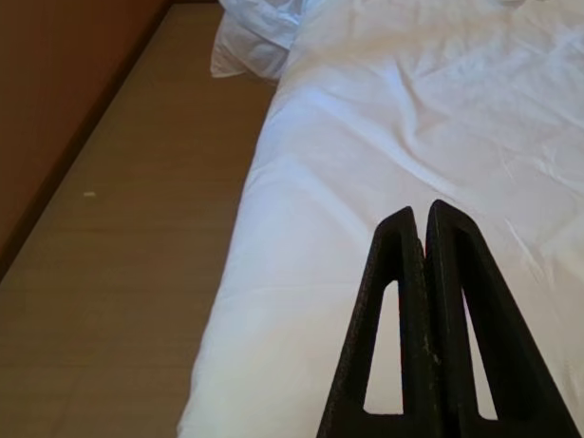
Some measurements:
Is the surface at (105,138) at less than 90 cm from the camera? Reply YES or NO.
NO
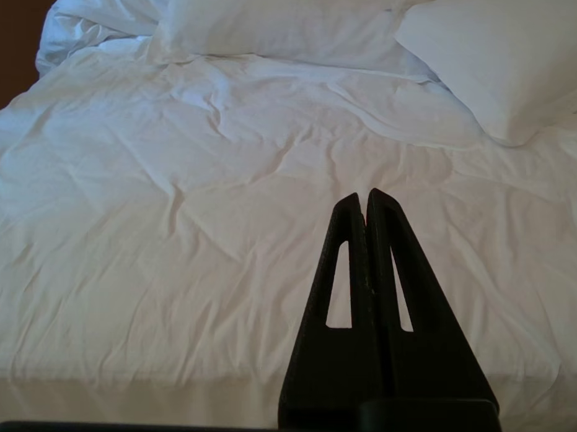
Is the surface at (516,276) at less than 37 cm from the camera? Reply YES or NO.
NO
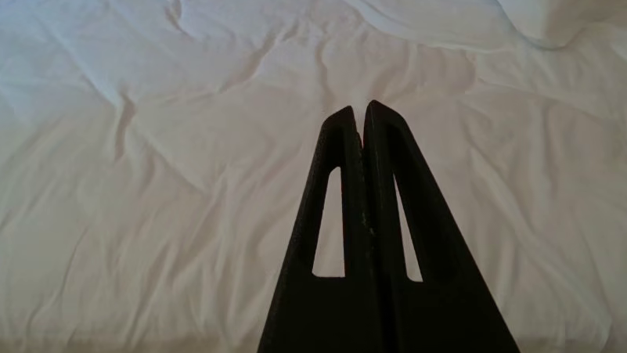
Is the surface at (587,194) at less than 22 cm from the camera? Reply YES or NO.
NO
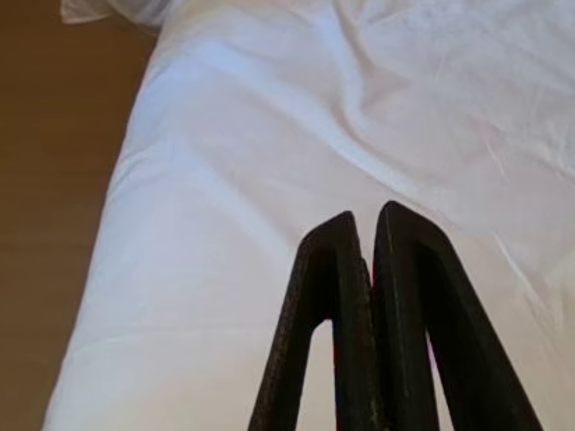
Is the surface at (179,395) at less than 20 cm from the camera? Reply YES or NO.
NO
